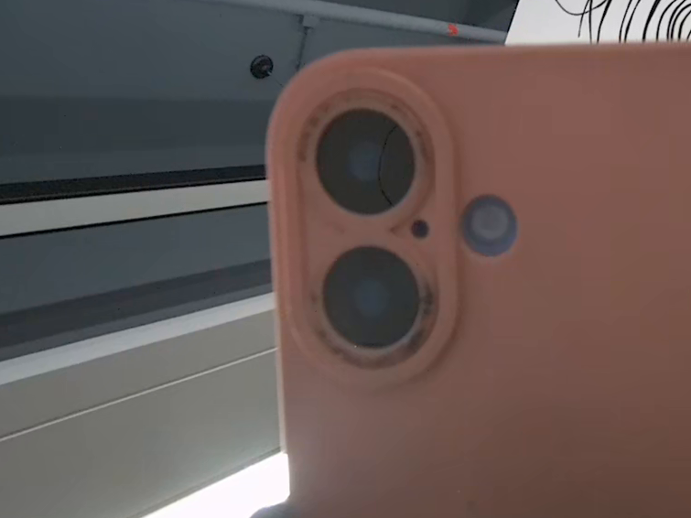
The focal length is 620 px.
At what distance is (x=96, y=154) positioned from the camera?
2787 mm

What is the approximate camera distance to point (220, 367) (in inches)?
99.44

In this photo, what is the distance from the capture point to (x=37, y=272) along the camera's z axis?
98.23 inches

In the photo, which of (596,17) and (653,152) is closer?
(653,152)

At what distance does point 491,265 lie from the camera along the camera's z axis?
0.08 meters

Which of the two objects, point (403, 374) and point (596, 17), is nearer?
point (403, 374)

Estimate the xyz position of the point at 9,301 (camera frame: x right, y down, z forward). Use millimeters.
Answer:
(-1038, 106, 2488)

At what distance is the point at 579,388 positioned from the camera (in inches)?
3.15

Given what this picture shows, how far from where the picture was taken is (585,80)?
0.07 m

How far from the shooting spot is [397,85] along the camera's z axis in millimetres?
81

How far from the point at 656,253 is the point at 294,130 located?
0.05 metres

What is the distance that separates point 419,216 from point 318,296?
1.7cm

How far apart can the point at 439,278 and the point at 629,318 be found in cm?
2.6

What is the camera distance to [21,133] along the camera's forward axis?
260.5cm

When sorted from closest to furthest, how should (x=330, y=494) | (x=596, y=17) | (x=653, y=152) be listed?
(x=653, y=152) < (x=330, y=494) < (x=596, y=17)

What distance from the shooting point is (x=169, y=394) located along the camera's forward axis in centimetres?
245.1

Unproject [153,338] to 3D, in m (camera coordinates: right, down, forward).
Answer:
(-0.580, 0.225, 2.347)

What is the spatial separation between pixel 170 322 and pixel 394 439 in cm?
241.0

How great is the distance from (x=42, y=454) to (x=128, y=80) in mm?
1252

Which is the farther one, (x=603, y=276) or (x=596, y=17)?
(x=596, y=17)

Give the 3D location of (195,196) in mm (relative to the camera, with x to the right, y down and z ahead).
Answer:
(-408, -185, 2027)

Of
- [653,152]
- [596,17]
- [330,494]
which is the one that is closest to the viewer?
[653,152]

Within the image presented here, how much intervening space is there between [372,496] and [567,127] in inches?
2.13
